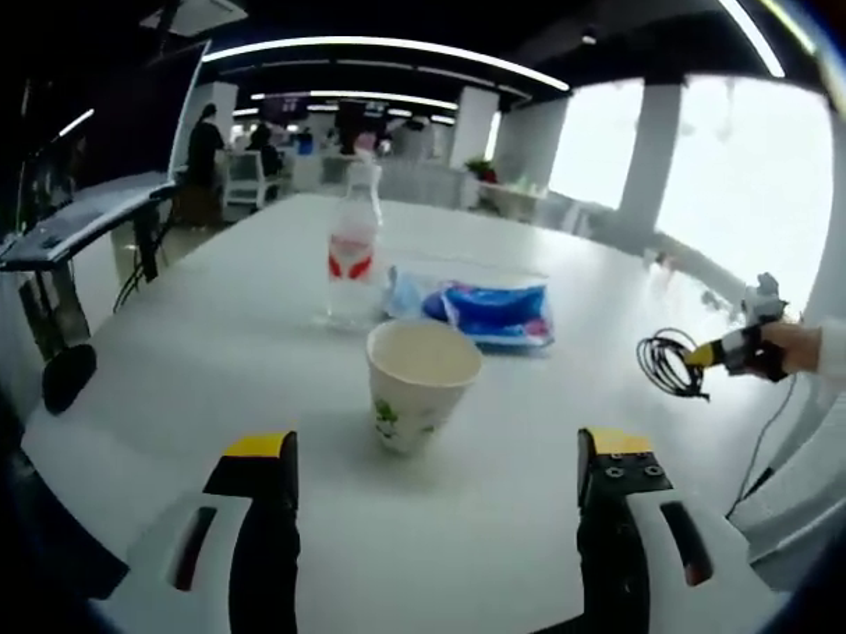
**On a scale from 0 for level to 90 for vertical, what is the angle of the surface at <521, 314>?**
65 degrees

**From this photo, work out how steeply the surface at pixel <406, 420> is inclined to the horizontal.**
87 degrees

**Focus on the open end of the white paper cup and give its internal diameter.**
6.3 centimetres

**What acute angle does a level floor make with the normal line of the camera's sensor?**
31 degrees

